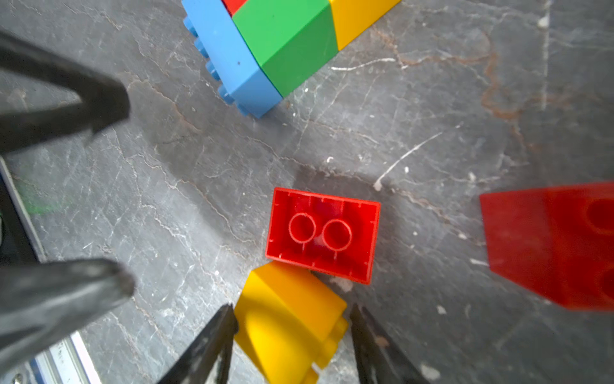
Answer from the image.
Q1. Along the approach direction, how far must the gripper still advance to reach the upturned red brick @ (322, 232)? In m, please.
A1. 0.016 m.

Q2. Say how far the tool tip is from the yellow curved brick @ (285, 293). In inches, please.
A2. 0.4 in.

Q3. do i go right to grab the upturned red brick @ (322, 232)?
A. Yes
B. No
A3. A

